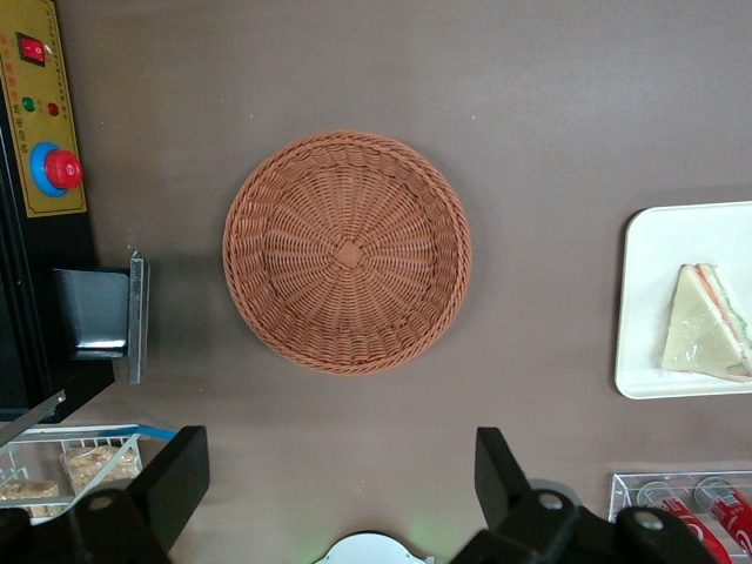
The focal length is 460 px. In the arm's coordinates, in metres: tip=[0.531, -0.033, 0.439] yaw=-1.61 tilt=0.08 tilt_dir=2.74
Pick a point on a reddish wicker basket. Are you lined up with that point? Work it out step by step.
Reddish wicker basket: at (348, 253)
Where the gripper would land: (376, 249)
Gap right in the picture ≈ -0.036 m
Gap up in the picture ≈ -0.004 m
Picture right, in the arm's axes = (cos(yaw), sin(yaw)) = (cos(-1.61), sin(-1.61)) = (-0.039, -0.999)
Picture up, in the arm's axes = (-sin(yaw), cos(yaw)) = (0.999, -0.039)
Move = gap right × picture right + gap up × picture up = -0.036 × (-0.039, -0.999) + (-0.004) × (0.999, -0.039) = (-0.003, 0.036) m
Goal = tip + move = (0.531, -0.033) + (-0.003, 0.036) = (0.528, 0.003) m
Distance to move = √((-0.003)² + 0.036²) = 0.036 m
Lined up (within 0.02 m)? 0.036 ≥ 0.02, so no
